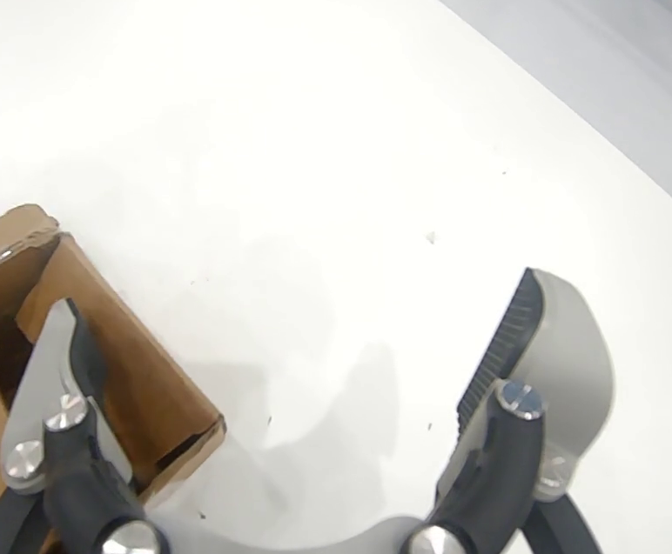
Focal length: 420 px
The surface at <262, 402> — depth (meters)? 0.193 meters, roughly.
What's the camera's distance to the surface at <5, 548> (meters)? About 0.064 meters from the camera.
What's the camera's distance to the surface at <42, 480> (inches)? Looks like 2.8 inches.
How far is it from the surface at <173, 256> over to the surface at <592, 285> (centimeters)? Somewhere around 24.7 centimeters.
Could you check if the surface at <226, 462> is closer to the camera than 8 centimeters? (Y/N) N
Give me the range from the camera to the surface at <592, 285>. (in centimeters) 27.4 centimeters.
